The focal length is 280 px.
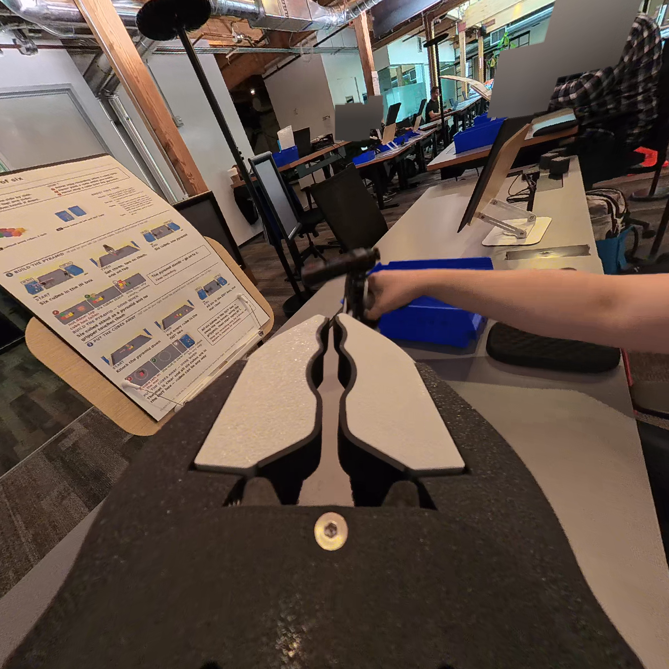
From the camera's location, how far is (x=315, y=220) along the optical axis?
2860 millimetres

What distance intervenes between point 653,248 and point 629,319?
205.0cm

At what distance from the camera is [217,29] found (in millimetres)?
4253

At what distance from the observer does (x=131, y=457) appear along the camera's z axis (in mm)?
1671

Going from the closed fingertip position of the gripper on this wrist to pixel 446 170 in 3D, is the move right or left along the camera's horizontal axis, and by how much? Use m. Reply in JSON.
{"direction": "right", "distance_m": 0.751}

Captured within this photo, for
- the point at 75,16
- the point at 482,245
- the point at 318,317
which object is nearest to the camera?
the point at 318,317

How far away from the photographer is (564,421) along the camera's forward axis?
0.397 m

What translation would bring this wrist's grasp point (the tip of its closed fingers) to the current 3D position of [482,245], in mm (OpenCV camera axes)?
(517, -304, 835)

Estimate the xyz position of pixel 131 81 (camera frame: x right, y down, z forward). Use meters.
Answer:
(-1.669, -2.078, 2.304)

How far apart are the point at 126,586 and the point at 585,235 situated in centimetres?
114.4

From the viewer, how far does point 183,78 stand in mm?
4379

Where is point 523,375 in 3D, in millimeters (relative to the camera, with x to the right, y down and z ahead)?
(322, 69, 479)

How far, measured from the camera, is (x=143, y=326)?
1.479 feet

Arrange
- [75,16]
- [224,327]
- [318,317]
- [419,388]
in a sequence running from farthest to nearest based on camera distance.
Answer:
[75,16] → [224,327] → [318,317] → [419,388]

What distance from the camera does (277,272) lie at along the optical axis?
3.597 m

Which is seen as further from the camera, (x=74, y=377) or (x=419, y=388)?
(x=74, y=377)

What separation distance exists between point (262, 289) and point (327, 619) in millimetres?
3432

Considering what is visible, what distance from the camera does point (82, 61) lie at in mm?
3106

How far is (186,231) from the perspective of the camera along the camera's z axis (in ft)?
1.767

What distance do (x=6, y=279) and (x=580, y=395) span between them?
2.680 ft

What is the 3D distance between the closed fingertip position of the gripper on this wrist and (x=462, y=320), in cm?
43.6

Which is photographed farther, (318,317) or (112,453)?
(112,453)

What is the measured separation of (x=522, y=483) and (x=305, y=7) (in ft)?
21.163

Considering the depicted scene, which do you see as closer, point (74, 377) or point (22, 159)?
point (74, 377)

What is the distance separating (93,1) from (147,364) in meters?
3.317

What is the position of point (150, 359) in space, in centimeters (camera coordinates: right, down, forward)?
(-29.4, 3.9, 44.7)

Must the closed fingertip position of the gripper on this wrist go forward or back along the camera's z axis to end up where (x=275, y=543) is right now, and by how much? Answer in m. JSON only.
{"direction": "back", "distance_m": 0.097}
